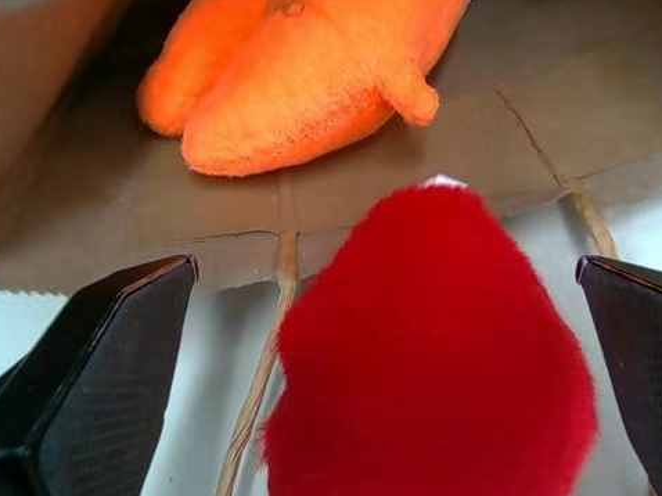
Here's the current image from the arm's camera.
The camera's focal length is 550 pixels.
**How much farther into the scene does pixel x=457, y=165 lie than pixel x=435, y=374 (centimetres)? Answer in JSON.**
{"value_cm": 6.0}

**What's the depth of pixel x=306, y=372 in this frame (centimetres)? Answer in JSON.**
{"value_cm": 9.7}

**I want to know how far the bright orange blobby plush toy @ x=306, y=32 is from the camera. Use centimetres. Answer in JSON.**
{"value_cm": 14.3}

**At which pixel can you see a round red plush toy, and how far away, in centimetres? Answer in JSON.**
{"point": [431, 365], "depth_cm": 9.2}

